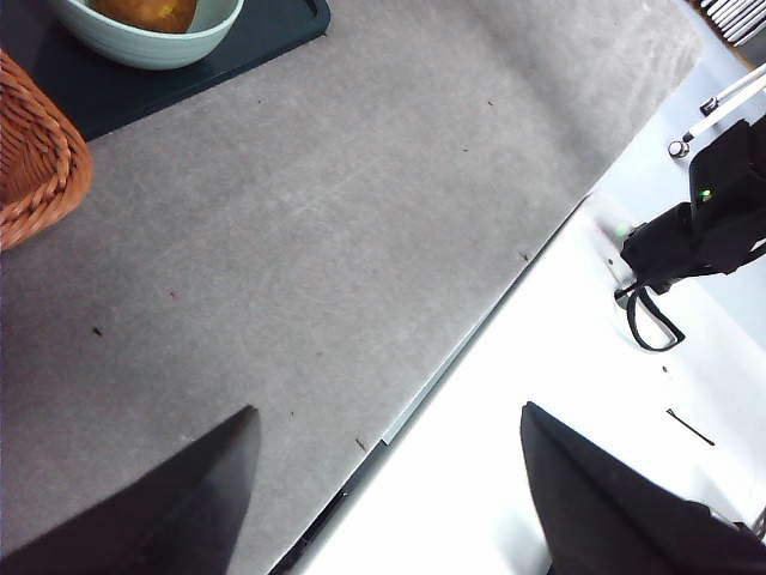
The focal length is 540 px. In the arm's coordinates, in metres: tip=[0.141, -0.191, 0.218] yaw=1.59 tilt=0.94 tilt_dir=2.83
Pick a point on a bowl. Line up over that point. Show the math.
Bowl: pixel (157, 49)
Spot straight below the gripper: (240, 519)
Error right in the picture ≈ -0.090 m
Error up in the picture ≈ 0.241 m
Picture right, in the arm's axes = (cos(yaw), sin(yaw)) = (cos(1.59), sin(1.59)) = (-0.019, 1.000)
Picture up, in the arm's axes = (-sin(yaw), cos(yaw)) = (-1.000, -0.019)
Move = error right × picture right + error up × picture up = -0.090 × (-0.019, 1.000) + 0.241 × (-1.000, -0.019) = (-0.239, -0.095) m
Goal = tip + move = (0.141, -0.191) + (-0.239, -0.095) = (-0.098, -0.286) m
Distance to move = √((-0.239)² + (-0.095)²) = 0.257 m
Lined up to begin with (within 0.02 m)? 0.257 ≥ 0.02, so no
